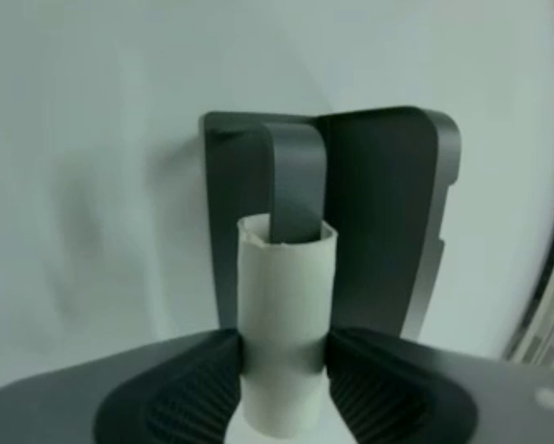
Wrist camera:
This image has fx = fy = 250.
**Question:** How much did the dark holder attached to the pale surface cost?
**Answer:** I can't tell its price from the photo.

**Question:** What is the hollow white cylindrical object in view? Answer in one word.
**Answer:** Tube

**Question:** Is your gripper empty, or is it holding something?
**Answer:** My gripper is closed around something white.

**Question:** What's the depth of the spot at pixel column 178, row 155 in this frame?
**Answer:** 11.8 cm

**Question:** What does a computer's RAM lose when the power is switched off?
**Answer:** Its stored data

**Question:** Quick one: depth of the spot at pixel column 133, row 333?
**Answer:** 13.3 cm

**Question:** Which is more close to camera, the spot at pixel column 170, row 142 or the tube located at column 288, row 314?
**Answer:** the tube located at column 288, row 314

